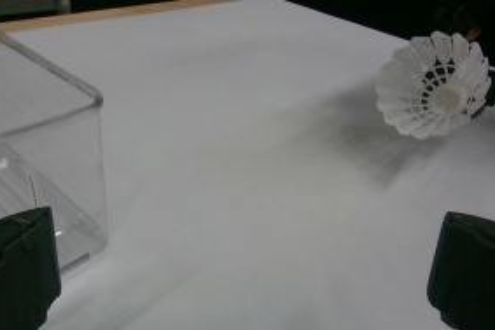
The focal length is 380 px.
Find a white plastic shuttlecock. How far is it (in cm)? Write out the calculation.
Position in the image: (432, 84)
Endpoints: (410, 42), (455, 126)
Apparent size = √((455 − 410)² + (126 − 42)²) = 95 px
Actual size ≈ 6.4 cm
Depth = focal length × actual size ÷ apparent size = 380 × 6.4 ÷ 95 = 25.6 cm
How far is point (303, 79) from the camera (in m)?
0.39
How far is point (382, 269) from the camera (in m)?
0.20
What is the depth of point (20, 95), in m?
0.19
